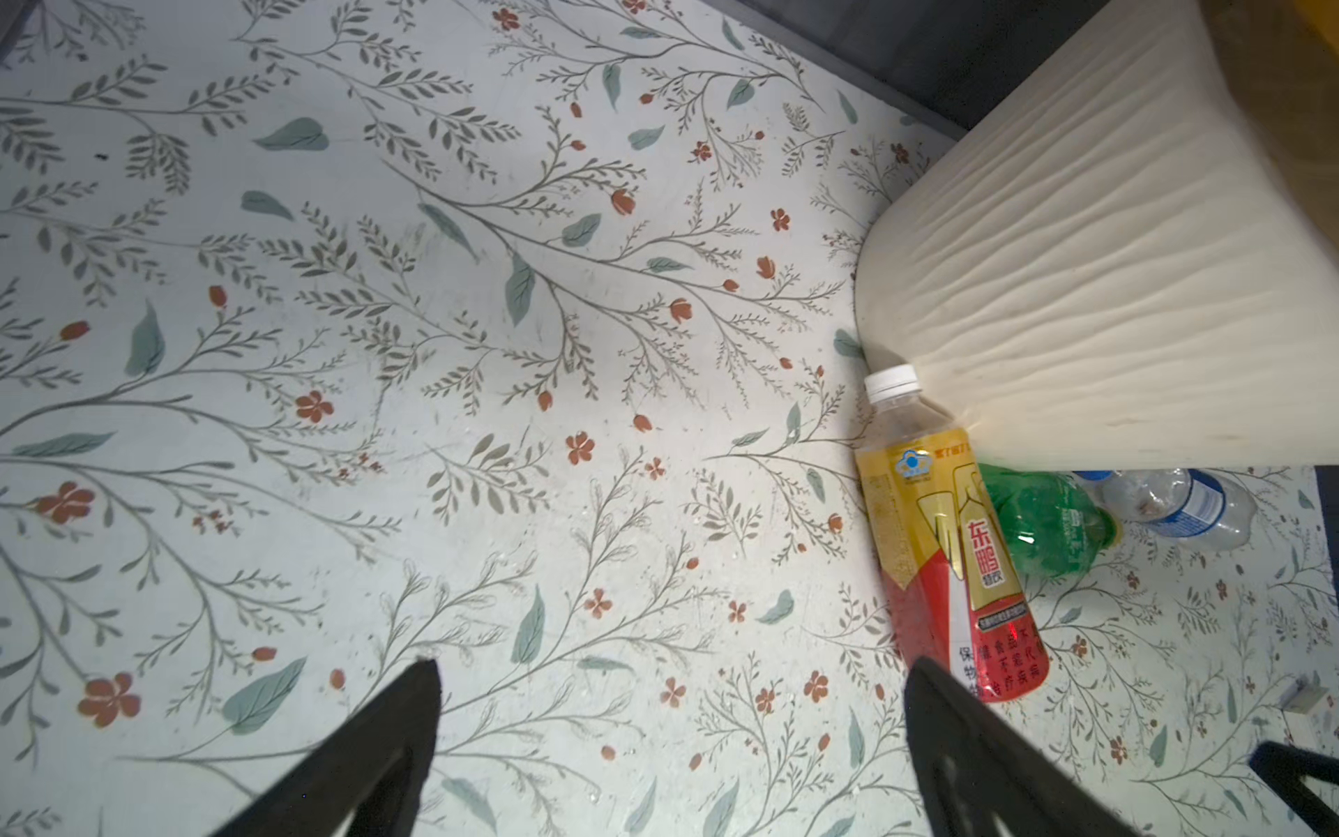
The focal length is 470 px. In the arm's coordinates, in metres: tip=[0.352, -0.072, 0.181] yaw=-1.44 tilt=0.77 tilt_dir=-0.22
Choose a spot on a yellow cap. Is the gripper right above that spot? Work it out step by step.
Yellow cap: at (1114, 531)
Going straight down, the gripper lands at: (563, 600)
Offset right in the image ~ 0.407 m
Offset up in the image ~ 0.035 m
Image right, in the arm's axes = (cos(yaw), sin(yaw)) = (cos(-1.44), sin(-1.44)) = (0.130, -0.991)
Image up, in the arm's axes = (-sin(yaw), cos(yaw)) = (0.991, 0.130)
Move = offset right * image right + offset up * image up = 0.407 * (0.130, -0.991) + 0.035 * (0.991, 0.130) = (0.088, -0.399) m
Target = tip + move = (0.352, -0.072) + (0.088, -0.399) = (0.440, -0.471) m
Length of the move = sqrt(0.088**2 + (-0.399)**2) = 0.409 m
Lined up (within 0.02 m)? 0.409 >= 0.02, so no
